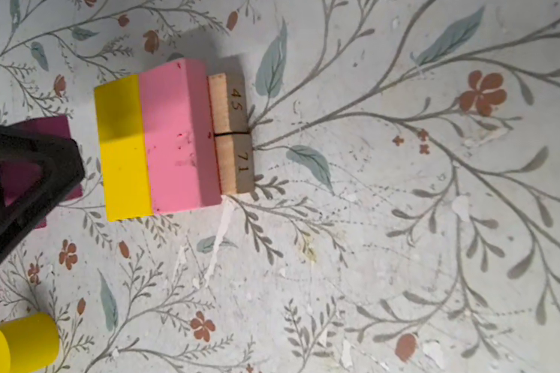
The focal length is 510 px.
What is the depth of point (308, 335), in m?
0.216
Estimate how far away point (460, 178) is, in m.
0.184
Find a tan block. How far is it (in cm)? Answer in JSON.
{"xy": [236, 144], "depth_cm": 22.0}
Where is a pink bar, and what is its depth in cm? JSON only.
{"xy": [176, 85], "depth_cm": 21.5}
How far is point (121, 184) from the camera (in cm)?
23.2
